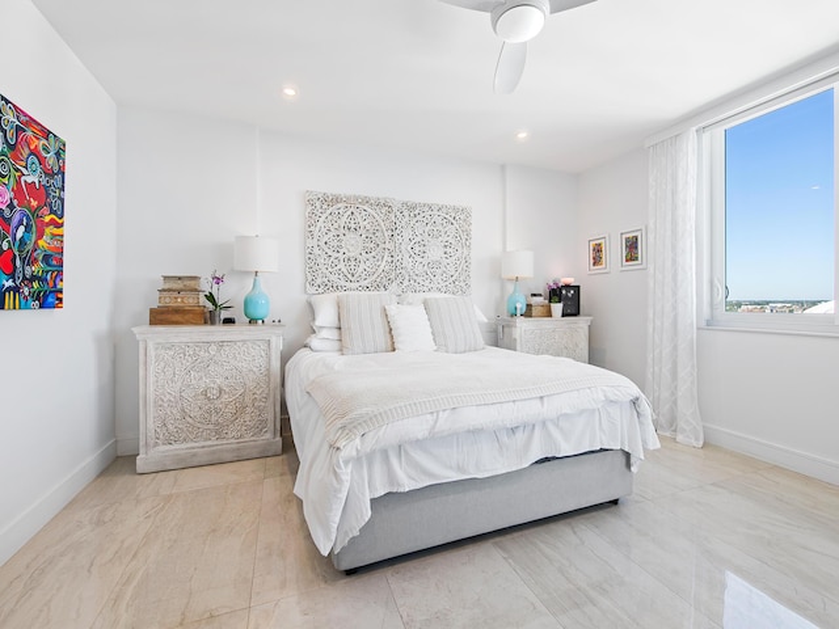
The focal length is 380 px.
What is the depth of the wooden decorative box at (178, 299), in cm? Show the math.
Edge pixels: (158, 297), (203, 297)
Real size ~ 31.2 cm
Size in pixels = 203 - 158 = 45 px
Depth = focal length * real size / size in pixels = 380 * 31.2 / 45 = 263.5 cm
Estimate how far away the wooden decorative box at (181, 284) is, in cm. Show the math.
Edge pixels: (162, 282), (200, 283)
Real size ~ 26.8 cm
Size in pixels = sqrt((200 - 162)**2 + (283 - 282)**2) = 38 px
Depth = focal length * real size / size in pixels = 380 * 26.8 / 38 = 268.0 cm
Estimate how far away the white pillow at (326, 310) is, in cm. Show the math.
Edge pixels: (324, 293), (324, 327)
Real size ~ 26.9 cm
Size in pixels = 327 - 293 = 34 px
Depth = focal length * real size / size in pixels = 380 * 26.9 / 34 = 300.6 cm
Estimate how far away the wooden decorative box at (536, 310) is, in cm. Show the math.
Edge pixels: (524, 313), (550, 311)
Real size ~ 26.0 cm
Size in pixels = sqrt((550 - 524)**2 + (313 - 311)**2) = 26 px
Depth = focal length * real size / size in pixels = 380 * 26.0 / 26 = 380.0 cm
